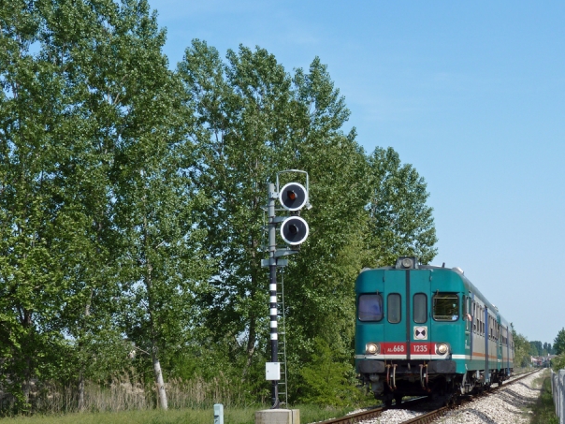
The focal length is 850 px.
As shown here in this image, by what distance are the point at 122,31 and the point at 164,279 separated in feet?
30.1

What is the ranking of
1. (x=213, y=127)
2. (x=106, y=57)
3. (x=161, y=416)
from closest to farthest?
(x=161, y=416)
(x=106, y=57)
(x=213, y=127)

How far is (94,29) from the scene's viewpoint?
2906cm

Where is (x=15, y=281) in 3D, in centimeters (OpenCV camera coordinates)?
(-735, 191, 2359)

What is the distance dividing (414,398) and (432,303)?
890 cm

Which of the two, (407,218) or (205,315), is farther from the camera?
(407,218)

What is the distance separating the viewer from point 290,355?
30250 millimetres

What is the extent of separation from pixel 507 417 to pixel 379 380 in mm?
3884

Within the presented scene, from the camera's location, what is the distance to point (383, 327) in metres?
20.2

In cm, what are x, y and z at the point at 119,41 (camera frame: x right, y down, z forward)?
(-543, -566, 2867)

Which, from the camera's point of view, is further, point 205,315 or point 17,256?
point 205,315

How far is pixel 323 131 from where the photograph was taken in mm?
35730

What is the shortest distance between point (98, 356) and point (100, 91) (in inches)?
357

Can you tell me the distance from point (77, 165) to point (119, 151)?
8.42 ft

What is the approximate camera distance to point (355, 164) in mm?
39287

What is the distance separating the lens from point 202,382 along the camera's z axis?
83.0 feet

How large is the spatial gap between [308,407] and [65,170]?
35.9 feet

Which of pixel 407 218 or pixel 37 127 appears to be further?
pixel 407 218

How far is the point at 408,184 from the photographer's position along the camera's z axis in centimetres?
5474

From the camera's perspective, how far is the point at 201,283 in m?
26.4

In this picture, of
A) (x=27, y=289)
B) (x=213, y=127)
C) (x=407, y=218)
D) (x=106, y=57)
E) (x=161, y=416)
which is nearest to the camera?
(x=161, y=416)

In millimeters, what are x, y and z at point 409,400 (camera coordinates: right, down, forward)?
(3937, 5840, 26253)

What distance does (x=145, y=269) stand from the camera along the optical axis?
84.9ft
